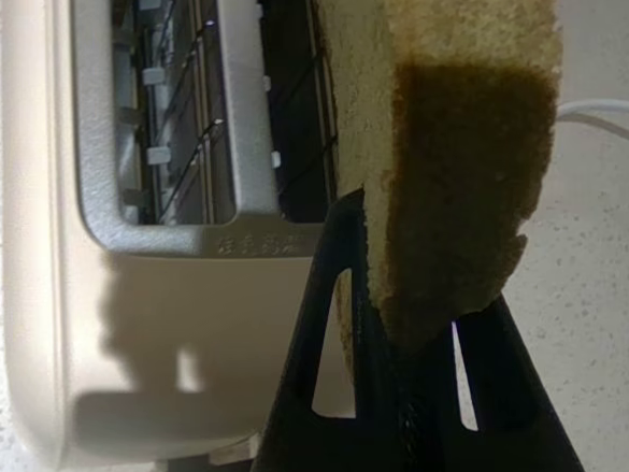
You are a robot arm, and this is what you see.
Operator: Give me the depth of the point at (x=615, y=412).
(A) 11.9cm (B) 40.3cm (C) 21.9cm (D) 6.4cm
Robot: B
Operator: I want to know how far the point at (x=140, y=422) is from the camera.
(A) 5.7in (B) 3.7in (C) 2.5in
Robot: A
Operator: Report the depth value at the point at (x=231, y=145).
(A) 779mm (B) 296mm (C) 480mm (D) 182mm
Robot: D
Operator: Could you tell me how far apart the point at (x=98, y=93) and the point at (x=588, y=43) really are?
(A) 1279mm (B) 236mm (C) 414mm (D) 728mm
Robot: C
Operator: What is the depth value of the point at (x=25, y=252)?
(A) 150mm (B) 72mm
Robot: A
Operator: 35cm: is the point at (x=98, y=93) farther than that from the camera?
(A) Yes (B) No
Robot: B
